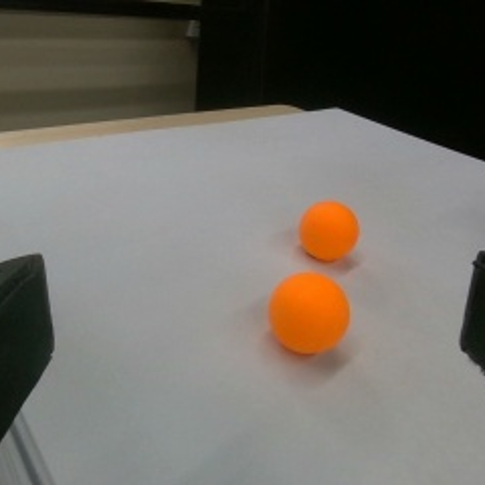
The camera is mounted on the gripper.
Input: Width of the orange ball seen at (x=308, y=304) greater than 2.9 in?
Output: Nope
Input: Can you tell how far the orange ball seen at (x=308, y=304) is from the camera?
Output: It's roughly 7.9 in from the lens.
